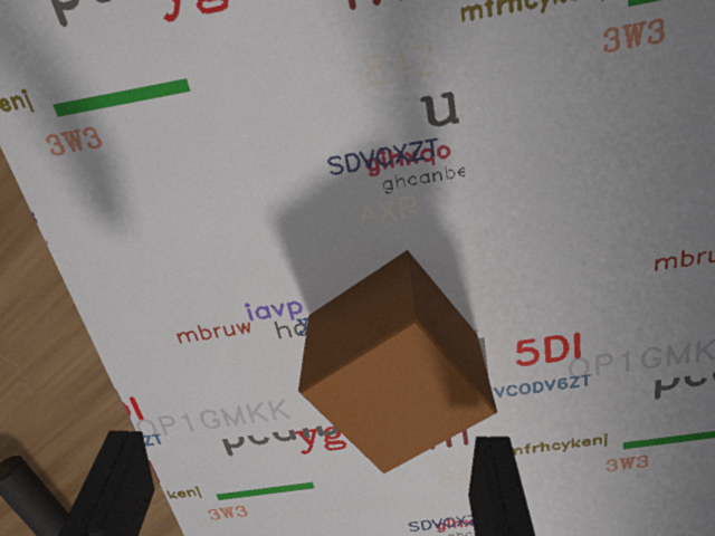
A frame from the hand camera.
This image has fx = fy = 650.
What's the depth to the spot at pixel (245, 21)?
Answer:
~125 mm
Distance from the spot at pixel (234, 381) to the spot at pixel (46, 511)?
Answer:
~81 mm
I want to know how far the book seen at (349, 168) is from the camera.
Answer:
~139 mm
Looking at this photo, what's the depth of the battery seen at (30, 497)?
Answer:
~192 mm
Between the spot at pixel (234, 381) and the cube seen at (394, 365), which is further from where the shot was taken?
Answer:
The spot at pixel (234, 381)
